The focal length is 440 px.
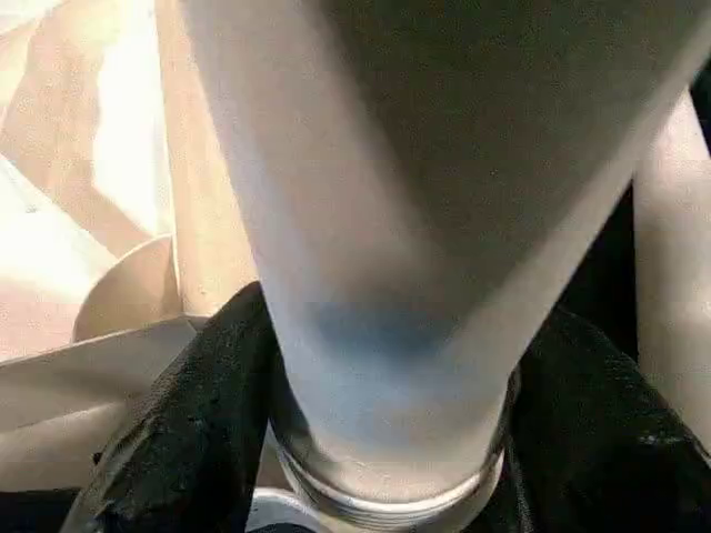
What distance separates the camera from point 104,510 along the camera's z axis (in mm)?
58

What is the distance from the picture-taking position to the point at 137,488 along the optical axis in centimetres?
5.8

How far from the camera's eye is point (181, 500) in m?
0.06

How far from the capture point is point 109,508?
2.28 inches

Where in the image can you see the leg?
(378,222)
